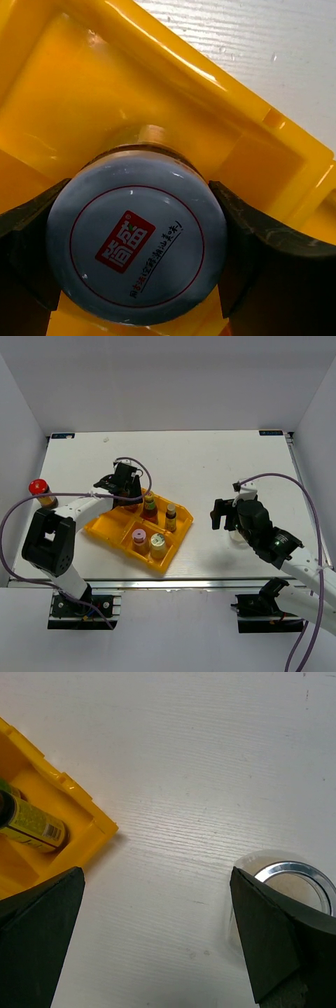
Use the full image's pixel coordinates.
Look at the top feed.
1. the silver-capped bottle at column 137, row 247 how wide
(Unit: cm)
5.8
2. From the camera, how far is the silver-capped bottle at column 137, row 247, in cm?
9.7
